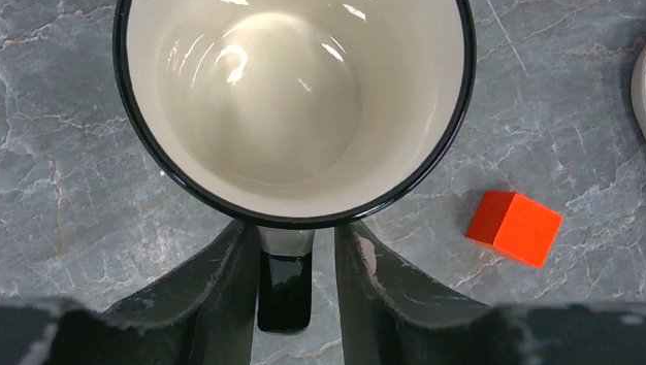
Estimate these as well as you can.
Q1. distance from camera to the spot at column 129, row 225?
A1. 7.5 in

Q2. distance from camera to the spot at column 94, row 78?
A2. 7.4 in

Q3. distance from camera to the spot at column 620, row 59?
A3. 9.0 in

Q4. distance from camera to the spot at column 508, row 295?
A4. 8.6 in

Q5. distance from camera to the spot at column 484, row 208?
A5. 8.2 in

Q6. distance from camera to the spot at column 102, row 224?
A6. 7.4 in

